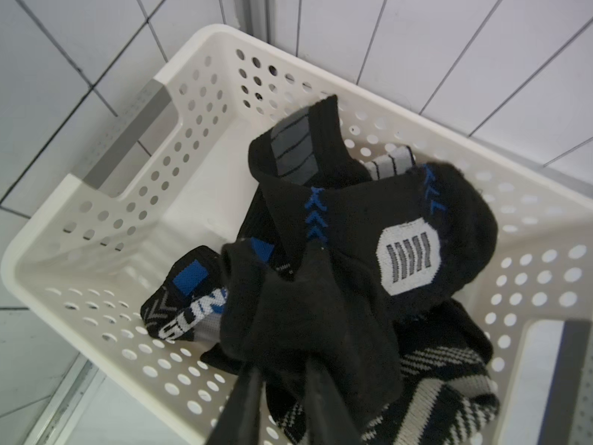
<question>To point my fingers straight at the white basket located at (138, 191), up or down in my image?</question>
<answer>Up.</answer>
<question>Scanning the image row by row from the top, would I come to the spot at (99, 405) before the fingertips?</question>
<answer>No.</answer>
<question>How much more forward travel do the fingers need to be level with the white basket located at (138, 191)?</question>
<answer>Roughly 11.8 cm.</answer>
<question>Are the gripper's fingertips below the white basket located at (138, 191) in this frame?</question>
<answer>Yes.</answer>
